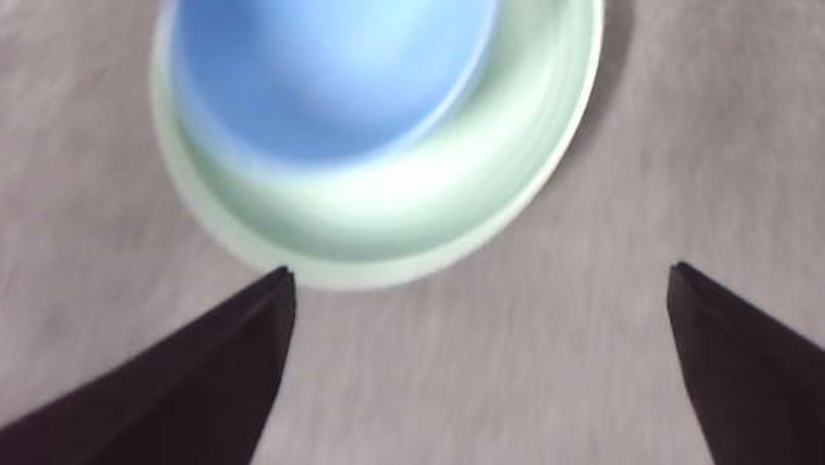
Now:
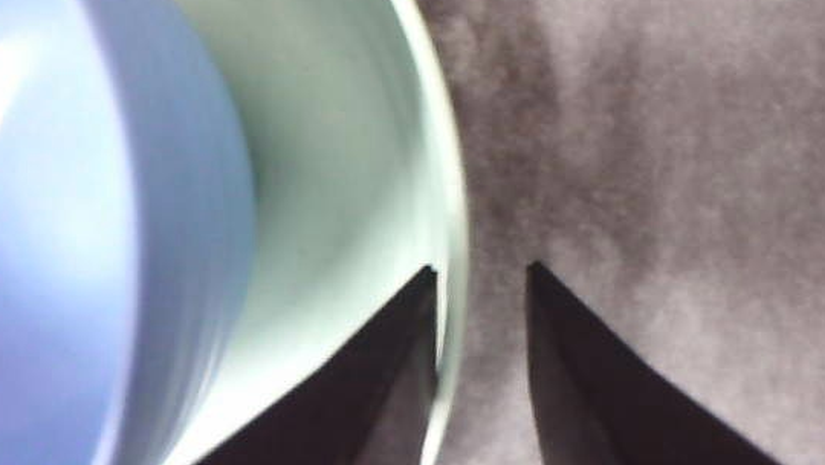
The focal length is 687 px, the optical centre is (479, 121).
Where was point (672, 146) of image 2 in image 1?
[684, 6]
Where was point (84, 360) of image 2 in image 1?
[365, 115]
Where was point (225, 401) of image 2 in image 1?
[437, 145]
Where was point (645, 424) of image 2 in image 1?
on the gripper
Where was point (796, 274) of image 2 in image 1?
[738, 58]
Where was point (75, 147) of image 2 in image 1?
[358, 13]
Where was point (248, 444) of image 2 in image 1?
on the gripper
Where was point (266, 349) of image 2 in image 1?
[464, 116]
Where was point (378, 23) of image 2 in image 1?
out of view
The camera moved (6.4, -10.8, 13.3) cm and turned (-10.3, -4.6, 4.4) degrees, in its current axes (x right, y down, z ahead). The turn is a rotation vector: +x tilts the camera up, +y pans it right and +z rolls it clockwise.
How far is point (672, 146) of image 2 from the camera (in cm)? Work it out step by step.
Match in image 1: (684, 6)
Lens distortion: small
Corrected for the turn = (684, 6) rotated by (10.3, 4.6, -4.4) degrees = (743, -151)
Shift in y = -151 − 146 = -297 px
Pixels from centre = -151 − 121 = -272 px
Depth = (focal length × move down − pixels from centre × move ahead) ÷ shift = (687 × (-10.8) − (-272) × 13.3) ÷ (-297) = (-7419.6 − (-3617.6)) ÷ (-297) = -3802 ÷ (-297) = 12.8 cm
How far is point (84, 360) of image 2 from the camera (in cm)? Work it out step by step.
Match in image 1: (365, 115)
Lens distortion: small
Corrected for the turn = (365, 115) rotated by (10.3, 4.6, -4.4) degrees = (415, -3)
Shift in y = -3 − 360 = -363 px
Pixels from centre = -3 − 121 = -124 px
Depth = (focal length × move down − pixels from centre × move ahead) ÷ shift = (687 × (-10.8) − (-124) × 13.3) ÷ (-363) = (-7419.6 − (-1649.2)) ÷ (-363) = -5770.4 ÷ (-363) = 15.9 cm
